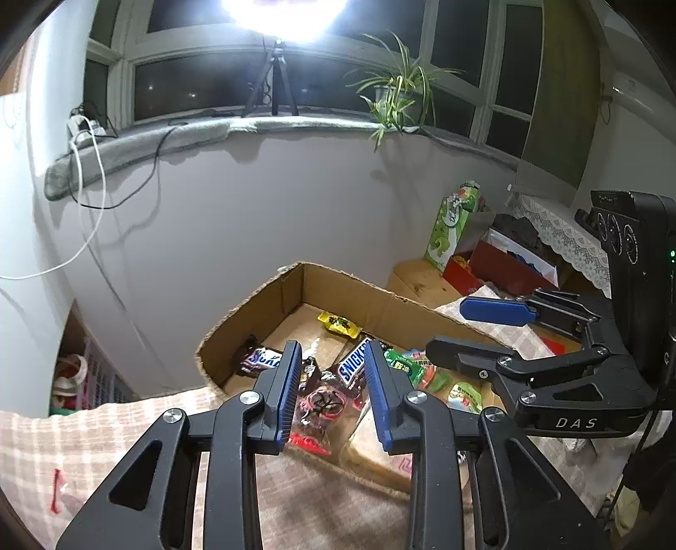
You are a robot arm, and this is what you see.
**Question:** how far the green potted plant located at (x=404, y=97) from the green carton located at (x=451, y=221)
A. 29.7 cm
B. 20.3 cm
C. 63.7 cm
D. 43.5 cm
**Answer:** D. 43.5 cm

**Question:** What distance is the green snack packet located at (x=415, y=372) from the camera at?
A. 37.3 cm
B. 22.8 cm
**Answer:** B. 22.8 cm

